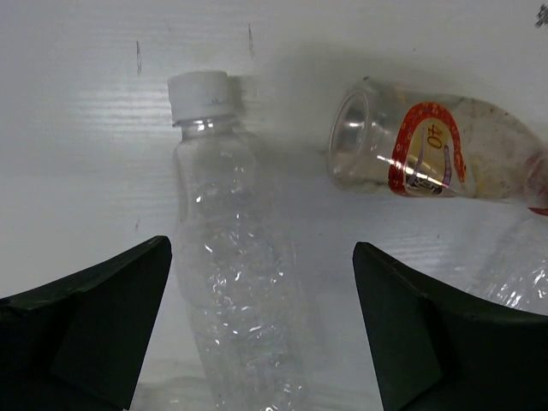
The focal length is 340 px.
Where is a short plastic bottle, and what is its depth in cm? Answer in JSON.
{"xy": [409, 143], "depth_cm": 14.4}
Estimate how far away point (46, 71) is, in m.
0.191
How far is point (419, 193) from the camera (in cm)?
15.6
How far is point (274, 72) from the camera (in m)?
0.192
